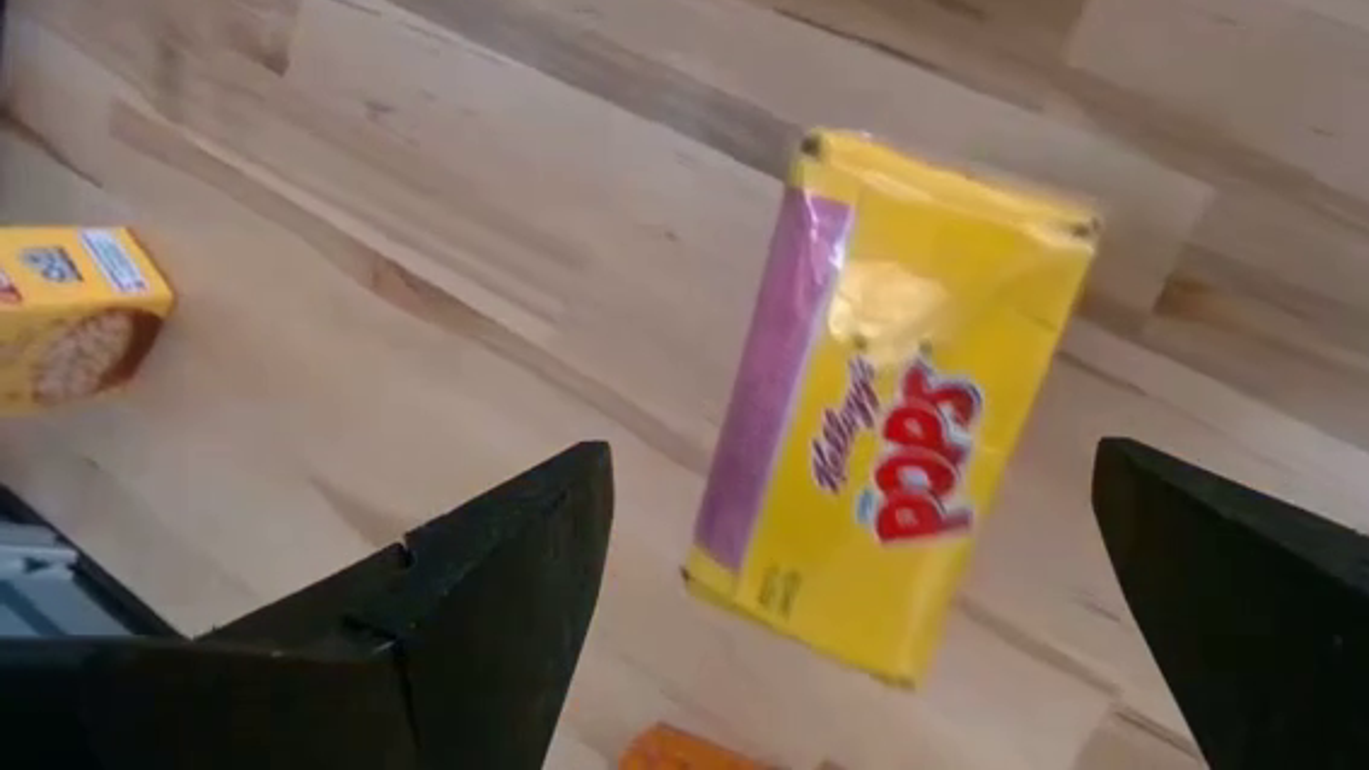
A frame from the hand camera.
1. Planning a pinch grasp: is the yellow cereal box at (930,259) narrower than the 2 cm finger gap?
No.
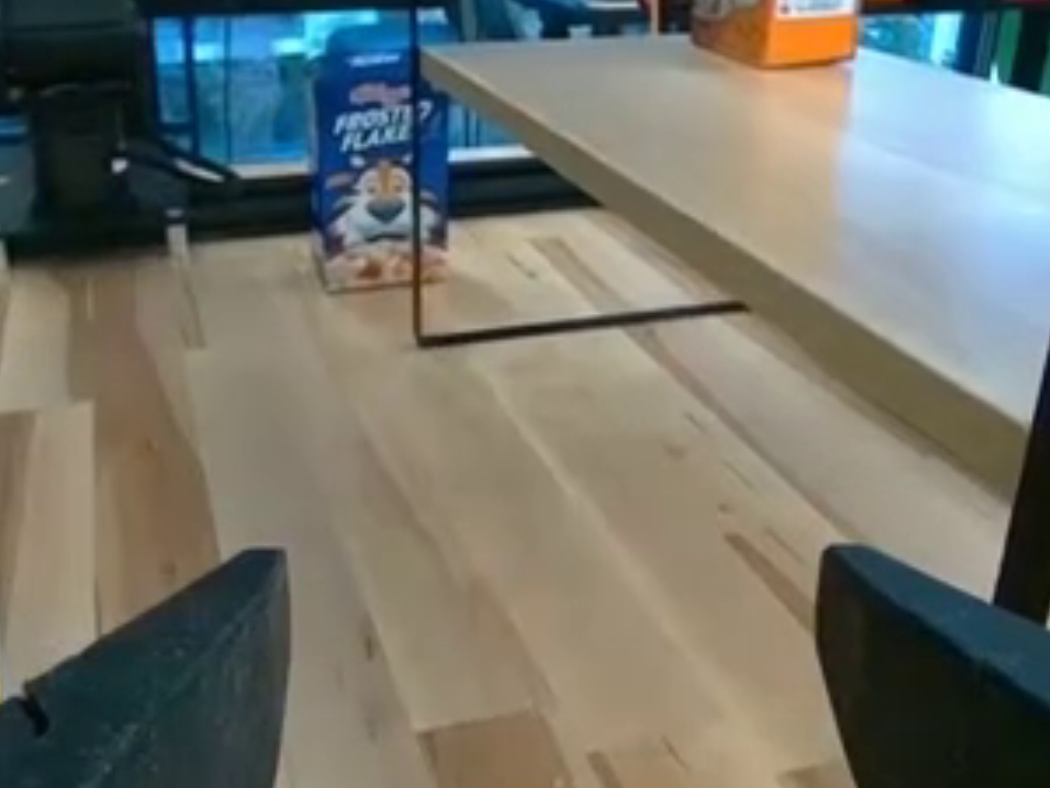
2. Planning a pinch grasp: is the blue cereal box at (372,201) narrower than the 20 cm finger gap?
Yes.
